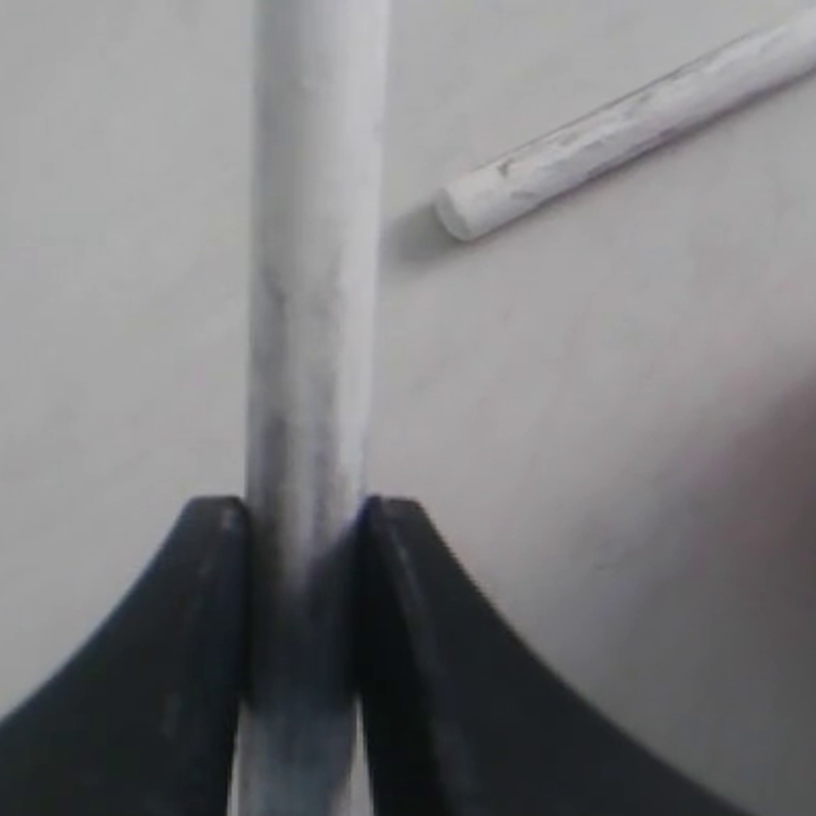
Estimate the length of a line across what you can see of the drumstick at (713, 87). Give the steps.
Physical span ≈ 1.4 cm
Endpoints: (700, 60), (726, 112)
Span in the image = sqrt((726 - 700)^2 + (112 - 60)^2) = 58 px
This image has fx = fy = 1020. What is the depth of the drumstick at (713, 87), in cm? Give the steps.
Distance = focal length * physical span / span in the image = 1020 * 1.4 / 58 = 24.6 cm
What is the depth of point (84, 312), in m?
0.253
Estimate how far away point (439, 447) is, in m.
0.249
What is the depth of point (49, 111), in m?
0.257
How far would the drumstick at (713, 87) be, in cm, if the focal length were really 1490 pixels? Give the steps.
Distance = focal length * physical span / span in the image = 1490 * 1.4 / 58 = 36.0 cm
